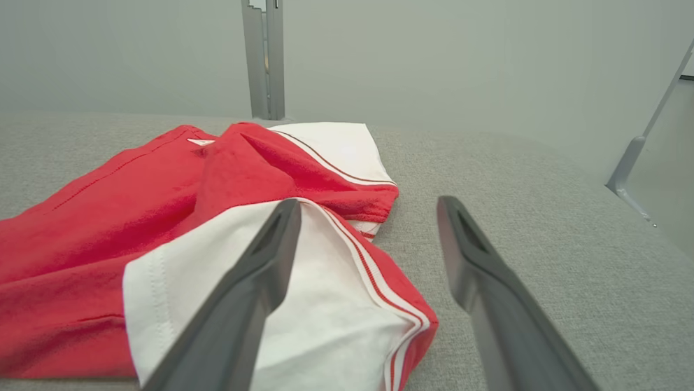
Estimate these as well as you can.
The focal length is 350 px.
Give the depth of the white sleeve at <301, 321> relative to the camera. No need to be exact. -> About 16cm.
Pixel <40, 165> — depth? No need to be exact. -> About 32cm.
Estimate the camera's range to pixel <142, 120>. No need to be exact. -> About 44cm.
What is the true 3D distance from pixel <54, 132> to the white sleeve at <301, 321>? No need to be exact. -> About 41cm.
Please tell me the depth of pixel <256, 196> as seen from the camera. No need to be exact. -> About 21cm.
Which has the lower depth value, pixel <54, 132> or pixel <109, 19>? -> Pixel <54, 132>.
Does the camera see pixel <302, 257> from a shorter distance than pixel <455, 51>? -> Yes.
